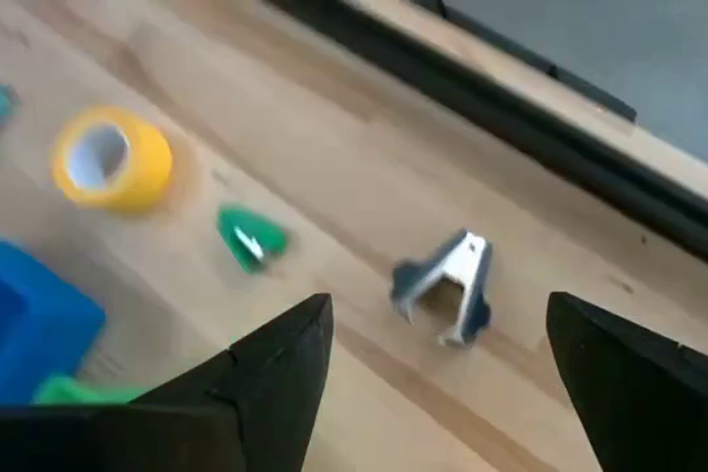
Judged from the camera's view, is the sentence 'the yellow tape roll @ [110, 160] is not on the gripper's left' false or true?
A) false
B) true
A) false
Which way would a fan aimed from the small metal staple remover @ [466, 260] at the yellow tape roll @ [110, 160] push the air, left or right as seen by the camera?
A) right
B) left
B) left
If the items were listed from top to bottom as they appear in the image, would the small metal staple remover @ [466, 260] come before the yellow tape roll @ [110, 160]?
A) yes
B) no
B) no
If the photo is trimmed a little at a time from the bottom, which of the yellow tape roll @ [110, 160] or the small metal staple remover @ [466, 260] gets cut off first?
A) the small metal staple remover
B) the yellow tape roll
A) the small metal staple remover
